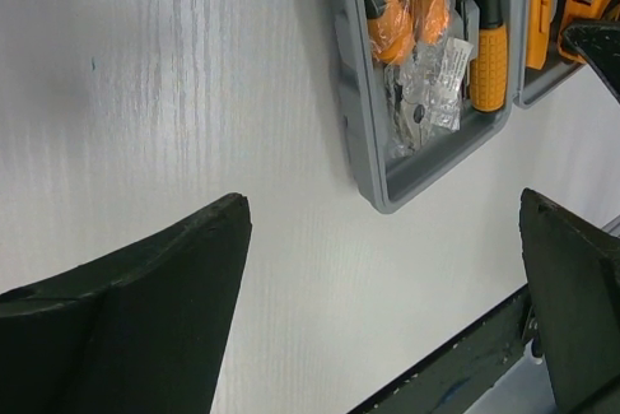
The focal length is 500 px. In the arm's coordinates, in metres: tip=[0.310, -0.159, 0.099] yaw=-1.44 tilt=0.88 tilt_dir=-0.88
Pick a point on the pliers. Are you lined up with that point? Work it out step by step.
Pliers: pixel (433, 3)
Where the gripper would land if lowered straight down: (235, 125)
Gap right in the image ≈ 0.087 m
Gap up in the image ≈ 0.041 m
Image right, in the arm's axes = (cos(yaw), sin(yaw)) = (cos(-1.44), sin(-1.44)) = (0.130, -0.991)
Image up, in the arm's axes = (-sin(yaw), cos(yaw)) = (0.991, 0.130)
Move = gap right × image right + gap up × image up = 0.087 × (0.130, -0.991) + 0.041 × (0.991, 0.130) = (0.052, -0.081) m
Goal = tip + move = (0.310, -0.159) + (0.052, -0.081) = (0.362, -0.240) m
Length of the move = √(0.052² + (-0.081)²) = 0.096 m
Lined up (within 0.02 m)? 0.096 ≥ 0.02, so no
